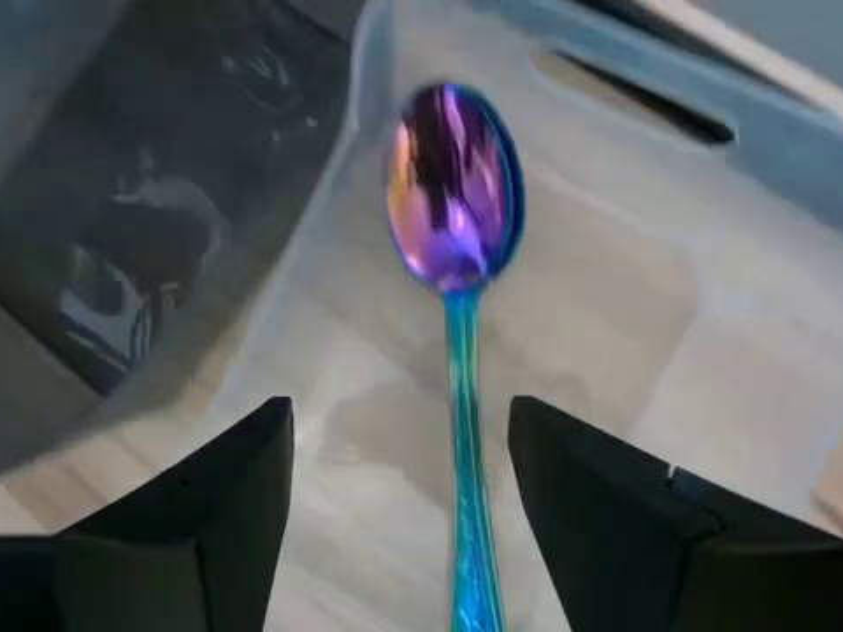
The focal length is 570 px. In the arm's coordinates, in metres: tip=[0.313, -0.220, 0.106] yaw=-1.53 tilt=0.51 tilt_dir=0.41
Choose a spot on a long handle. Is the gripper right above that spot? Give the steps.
Long handle: at (478, 606)
Spot straight below the gripper: (440, 400)
Gap right in the image: about 0.012 m
Gap up in the image: about -0.068 m
Image right, in the arm's axes = (cos(yaw), sin(yaw)) = (cos(-1.53), sin(-1.53)) = (0.041, -0.999)
Image up, in the arm's axes = (-sin(yaw), cos(yaw)) = (0.999, 0.041)
Move = gap right * image right + gap up * image up = 0.012 * (0.041, -0.999) + (-0.068) * (0.999, 0.041) = (-0.067, -0.015) m
New position = tip + move = (0.313, -0.220) + (-0.067, -0.015) = (0.246, -0.235) m
Length of the move = sqrt((-0.067)^2 + (-0.015)^2) = 0.069 m
Lined up (within 0.02 m)? 0.069 >= 0.02, so no
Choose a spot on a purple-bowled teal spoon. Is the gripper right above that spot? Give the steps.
Purple-bowled teal spoon: at (455, 185)
Spot straight below the gripper: (440, 400)
Gap right in the image: about 0.008 m
Gap up in the image: about 0.069 m
Image right, in the arm's axes = (cos(yaw), sin(yaw)) = (cos(-1.53), sin(-1.53)) = (0.041, -0.999)
Image up, in the arm's axes = (-sin(yaw), cos(yaw)) = (0.999, 0.041)
Move = gap right * image right + gap up * image up = 0.008 * (0.041, -0.999) + 0.069 * (0.999, 0.041) = (0.069, -0.005) m
New position = tip + move = (0.313, -0.220) + (0.069, -0.005) = (0.382, -0.225) m
Length of the move = sqrt(0.069^2 + (-0.005)^2) = 0.069 m
Lined up (within 0.02 m)? 0.069 >= 0.02, so no
